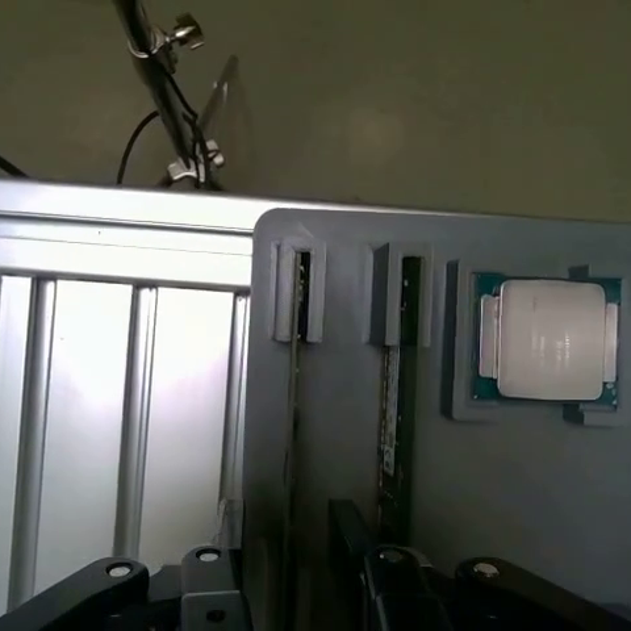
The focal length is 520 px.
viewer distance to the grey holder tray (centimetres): 19
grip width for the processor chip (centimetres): 5
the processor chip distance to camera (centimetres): 18
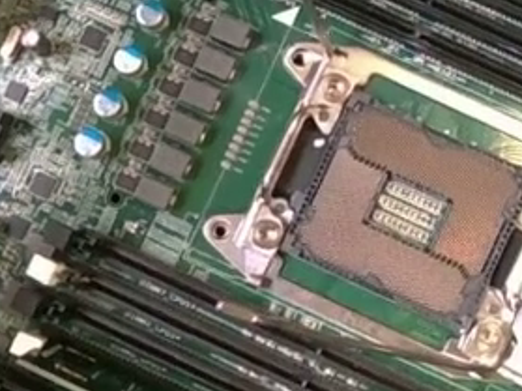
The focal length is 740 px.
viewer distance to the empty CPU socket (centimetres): 22
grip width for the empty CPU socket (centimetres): 6
